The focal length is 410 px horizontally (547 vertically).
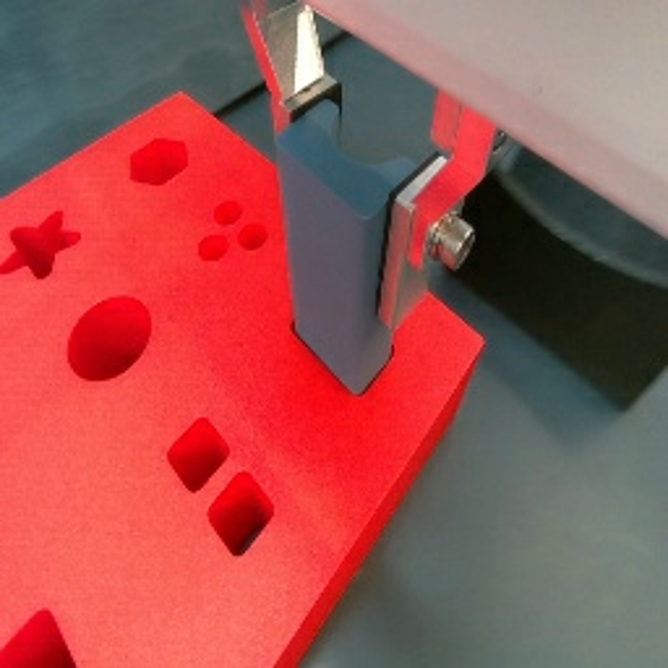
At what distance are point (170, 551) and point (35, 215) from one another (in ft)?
0.509

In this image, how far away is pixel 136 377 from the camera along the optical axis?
16.5 centimetres

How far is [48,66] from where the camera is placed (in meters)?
0.272

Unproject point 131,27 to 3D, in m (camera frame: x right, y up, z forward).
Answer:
(-0.144, 0.172, 0.299)

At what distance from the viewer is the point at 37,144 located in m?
0.271

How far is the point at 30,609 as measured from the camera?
4.91 inches

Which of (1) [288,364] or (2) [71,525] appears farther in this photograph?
(1) [288,364]

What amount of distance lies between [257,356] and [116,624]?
84 millimetres

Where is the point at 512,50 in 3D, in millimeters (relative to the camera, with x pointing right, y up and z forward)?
(29, 34, 63)

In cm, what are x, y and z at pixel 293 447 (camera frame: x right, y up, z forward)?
(-1.2, -3.0, 15.0)

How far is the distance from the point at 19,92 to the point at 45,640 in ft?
0.852

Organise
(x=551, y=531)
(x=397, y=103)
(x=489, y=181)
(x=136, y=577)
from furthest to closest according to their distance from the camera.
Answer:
1. (x=397, y=103)
2. (x=489, y=181)
3. (x=551, y=531)
4. (x=136, y=577)

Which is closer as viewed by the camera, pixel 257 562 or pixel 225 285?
pixel 257 562

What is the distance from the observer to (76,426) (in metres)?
0.154

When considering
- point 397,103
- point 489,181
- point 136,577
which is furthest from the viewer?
point 397,103

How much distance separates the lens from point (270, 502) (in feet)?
0.465

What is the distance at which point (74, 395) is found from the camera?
0.160 m

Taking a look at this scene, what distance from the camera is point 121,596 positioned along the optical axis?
4.89 inches

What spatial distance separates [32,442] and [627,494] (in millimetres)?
265

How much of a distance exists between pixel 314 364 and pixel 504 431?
0.114 metres

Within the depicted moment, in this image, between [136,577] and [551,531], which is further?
[551,531]

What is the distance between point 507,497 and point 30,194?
0.268 m

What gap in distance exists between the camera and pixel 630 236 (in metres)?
0.259
